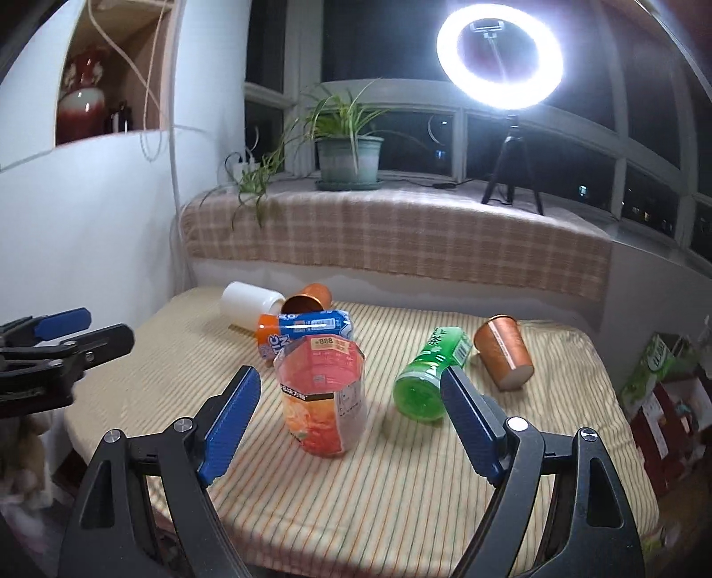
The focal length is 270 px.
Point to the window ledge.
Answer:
(399, 231)

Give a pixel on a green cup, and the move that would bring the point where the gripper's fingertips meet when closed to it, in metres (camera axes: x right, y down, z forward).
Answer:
(429, 373), offset (0.076, 0.040, 0.123)

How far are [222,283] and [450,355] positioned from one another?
529mm

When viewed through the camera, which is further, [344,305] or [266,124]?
[266,124]

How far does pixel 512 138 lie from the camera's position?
0.386 metres

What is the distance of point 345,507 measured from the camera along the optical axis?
0.606 feet

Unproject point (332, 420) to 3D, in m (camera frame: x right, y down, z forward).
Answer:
(-0.015, 0.103, 0.209)

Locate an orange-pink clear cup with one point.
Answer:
(322,396)

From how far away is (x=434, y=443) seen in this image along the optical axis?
24.4 centimetres

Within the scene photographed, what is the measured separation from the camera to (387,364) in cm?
35.7

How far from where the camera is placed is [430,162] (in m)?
1.046

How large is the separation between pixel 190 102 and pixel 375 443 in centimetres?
78.4

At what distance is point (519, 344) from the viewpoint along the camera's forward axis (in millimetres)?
294

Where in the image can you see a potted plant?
(349,155)

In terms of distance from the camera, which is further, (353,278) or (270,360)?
(353,278)

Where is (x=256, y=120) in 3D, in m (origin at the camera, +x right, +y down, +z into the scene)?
(-0.356, -0.661, 0.834)

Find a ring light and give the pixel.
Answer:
(498, 57)

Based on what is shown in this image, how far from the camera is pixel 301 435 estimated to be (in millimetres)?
223

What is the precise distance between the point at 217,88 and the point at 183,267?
510 millimetres

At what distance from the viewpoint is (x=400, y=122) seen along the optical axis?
39.02 inches

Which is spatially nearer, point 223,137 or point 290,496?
point 290,496

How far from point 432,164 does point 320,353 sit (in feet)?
3.553
